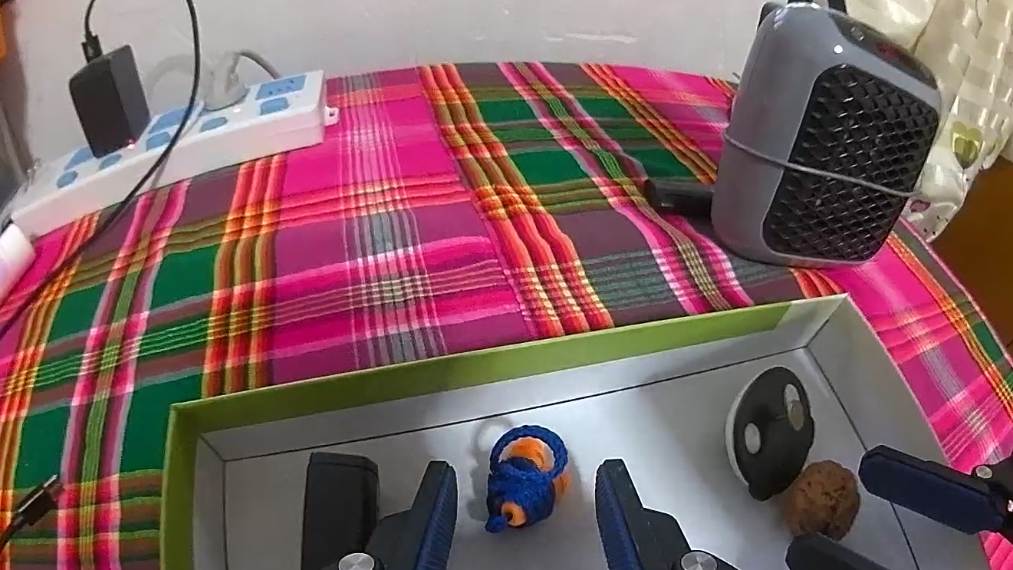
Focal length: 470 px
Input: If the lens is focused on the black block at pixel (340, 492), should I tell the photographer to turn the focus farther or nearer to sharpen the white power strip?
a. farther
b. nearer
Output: a. farther
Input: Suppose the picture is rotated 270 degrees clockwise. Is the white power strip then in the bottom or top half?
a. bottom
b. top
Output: a. bottom
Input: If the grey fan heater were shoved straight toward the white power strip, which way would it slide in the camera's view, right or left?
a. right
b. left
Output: b. left
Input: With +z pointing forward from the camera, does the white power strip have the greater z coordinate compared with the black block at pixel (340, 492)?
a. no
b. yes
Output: b. yes
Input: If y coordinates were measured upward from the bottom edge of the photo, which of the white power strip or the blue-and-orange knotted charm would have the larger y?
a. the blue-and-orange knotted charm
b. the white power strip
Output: b. the white power strip
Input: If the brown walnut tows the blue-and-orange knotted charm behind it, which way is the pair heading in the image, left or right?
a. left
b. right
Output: b. right
